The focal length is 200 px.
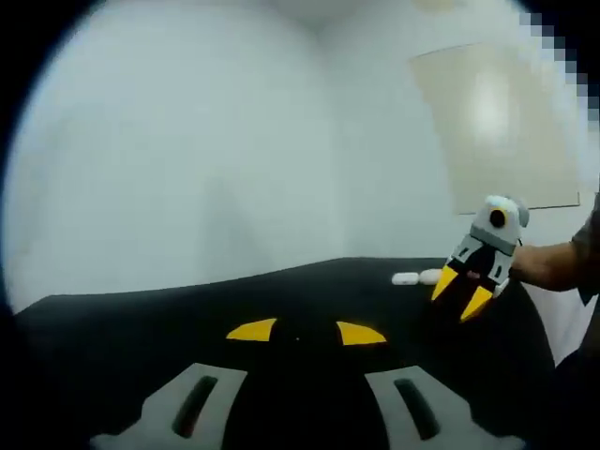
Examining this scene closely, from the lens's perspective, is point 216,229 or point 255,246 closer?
point 216,229

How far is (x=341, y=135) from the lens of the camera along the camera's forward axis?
872 millimetres

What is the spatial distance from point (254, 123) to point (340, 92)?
1.764ft

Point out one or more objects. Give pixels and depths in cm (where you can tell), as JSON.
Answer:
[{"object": "beige panel", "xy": [498, 123]}, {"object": "black table", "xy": [309, 291], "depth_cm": 40.5}]

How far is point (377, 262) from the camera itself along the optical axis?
0.662 meters

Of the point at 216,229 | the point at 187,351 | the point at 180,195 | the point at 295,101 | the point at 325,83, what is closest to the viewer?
the point at 187,351

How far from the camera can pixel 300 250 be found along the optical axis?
30.05 inches

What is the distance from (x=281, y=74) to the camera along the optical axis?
69.4cm

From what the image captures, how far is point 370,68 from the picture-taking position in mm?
702

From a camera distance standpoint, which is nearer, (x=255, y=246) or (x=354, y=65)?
(x=255, y=246)

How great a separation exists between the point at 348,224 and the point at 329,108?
24.13 inches

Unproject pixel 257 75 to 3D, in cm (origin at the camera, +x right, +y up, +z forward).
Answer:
(-20.7, 64.3, 61.6)

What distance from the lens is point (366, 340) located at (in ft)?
0.264

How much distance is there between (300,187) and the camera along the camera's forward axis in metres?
0.765

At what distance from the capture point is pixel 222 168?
0.554 meters

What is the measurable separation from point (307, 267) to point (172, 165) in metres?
0.554

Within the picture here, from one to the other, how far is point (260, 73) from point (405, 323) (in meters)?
0.937

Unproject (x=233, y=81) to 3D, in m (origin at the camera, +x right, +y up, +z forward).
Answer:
(-0.276, 0.564, 0.552)
